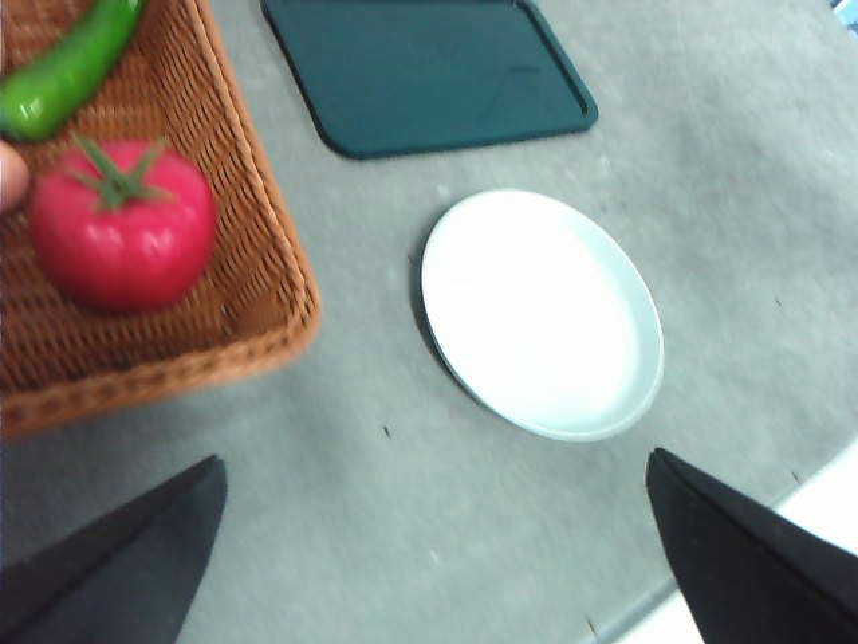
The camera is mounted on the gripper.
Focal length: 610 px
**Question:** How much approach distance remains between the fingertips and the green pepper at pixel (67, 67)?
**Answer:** 25.3 centimetres

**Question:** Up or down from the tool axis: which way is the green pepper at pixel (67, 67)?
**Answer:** up

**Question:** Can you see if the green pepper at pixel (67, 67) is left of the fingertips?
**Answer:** yes

